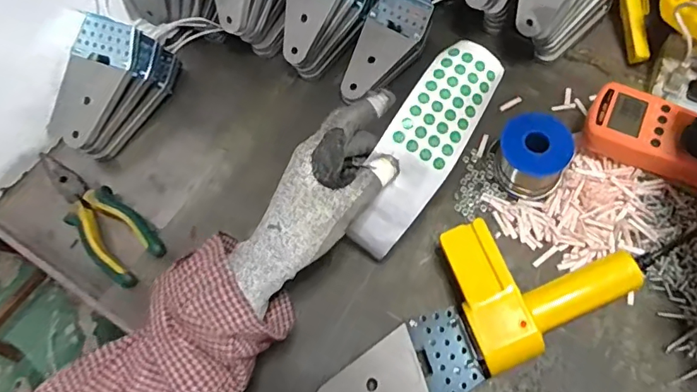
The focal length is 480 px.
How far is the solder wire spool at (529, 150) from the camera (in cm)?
46.1
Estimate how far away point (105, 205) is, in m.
0.467
